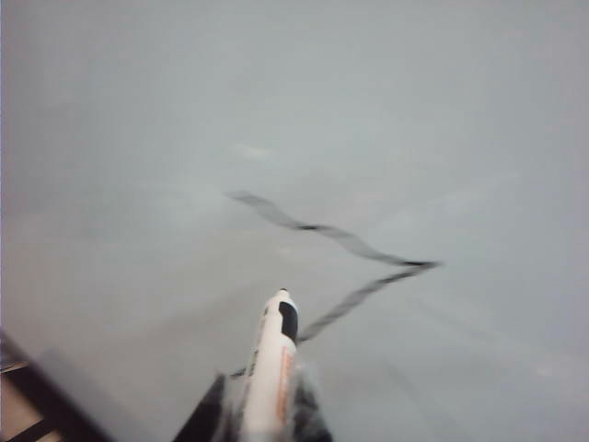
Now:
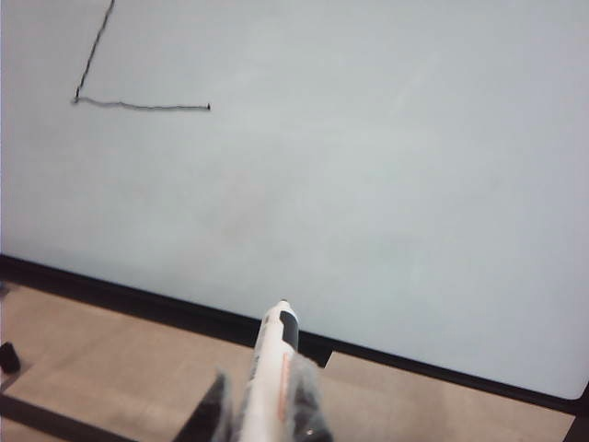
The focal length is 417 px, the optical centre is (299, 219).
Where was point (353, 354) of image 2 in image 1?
out of view
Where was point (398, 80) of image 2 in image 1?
out of view
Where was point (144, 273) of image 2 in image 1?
out of view
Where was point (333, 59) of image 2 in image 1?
out of view
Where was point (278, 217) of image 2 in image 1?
out of view
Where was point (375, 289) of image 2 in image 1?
out of view
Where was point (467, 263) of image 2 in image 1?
out of view
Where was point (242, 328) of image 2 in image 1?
out of view
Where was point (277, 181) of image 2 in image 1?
out of view
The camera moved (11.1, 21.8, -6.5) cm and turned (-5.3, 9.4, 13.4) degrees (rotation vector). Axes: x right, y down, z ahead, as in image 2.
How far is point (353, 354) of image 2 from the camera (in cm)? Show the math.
Match in image 1: out of view, so can't triangulate
Depth ≈ 41.0 cm
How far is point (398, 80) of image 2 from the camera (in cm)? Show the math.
Match in image 1: out of view, so can't triangulate
Depth ≈ 28.4 cm
